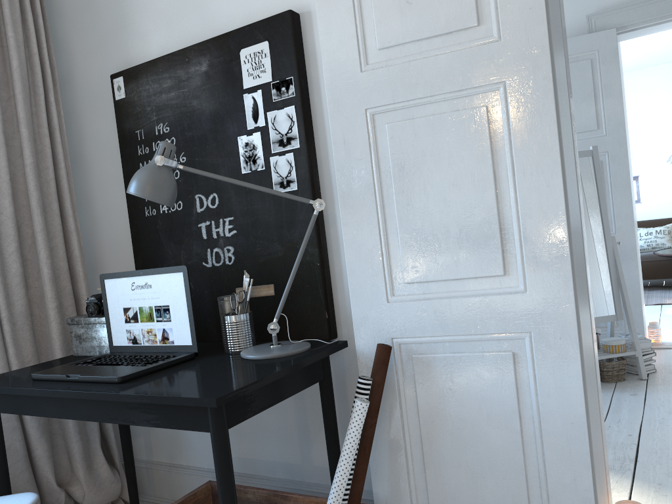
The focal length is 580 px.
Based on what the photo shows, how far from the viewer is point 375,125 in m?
1.80

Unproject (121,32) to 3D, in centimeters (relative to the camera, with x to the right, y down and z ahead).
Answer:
(-92, -99, 251)

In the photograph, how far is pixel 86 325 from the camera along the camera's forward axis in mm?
2242

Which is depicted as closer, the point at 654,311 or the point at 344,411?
the point at 344,411

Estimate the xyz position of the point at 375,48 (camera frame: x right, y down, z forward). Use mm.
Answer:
(119, -653, 1777)

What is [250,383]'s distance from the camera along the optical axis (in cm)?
150

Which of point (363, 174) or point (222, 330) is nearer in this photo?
point (363, 174)

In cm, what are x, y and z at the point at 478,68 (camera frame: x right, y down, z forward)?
(41, -56, 167)

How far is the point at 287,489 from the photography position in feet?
7.48

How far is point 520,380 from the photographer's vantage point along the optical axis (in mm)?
1706

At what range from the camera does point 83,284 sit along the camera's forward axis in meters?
2.58

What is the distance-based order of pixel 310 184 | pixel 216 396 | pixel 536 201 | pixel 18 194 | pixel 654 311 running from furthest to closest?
pixel 654 311 > pixel 18 194 > pixel 310 184 > pixel 536 201 > pixel 216 396

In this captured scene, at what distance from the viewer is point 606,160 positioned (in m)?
4.25

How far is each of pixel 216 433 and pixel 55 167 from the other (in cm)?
170

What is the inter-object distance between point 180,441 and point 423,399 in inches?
50.7

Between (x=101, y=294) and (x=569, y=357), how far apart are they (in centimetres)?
165

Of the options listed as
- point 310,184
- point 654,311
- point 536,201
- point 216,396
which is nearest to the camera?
point 216,396

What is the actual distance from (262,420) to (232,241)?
0.73 m

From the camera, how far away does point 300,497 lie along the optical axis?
6.19 ft

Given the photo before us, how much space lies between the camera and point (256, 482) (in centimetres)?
235

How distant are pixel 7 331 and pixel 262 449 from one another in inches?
43.5

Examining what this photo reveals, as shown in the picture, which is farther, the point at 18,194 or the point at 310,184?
the point at 18,194

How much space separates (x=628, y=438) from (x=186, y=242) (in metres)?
2.22
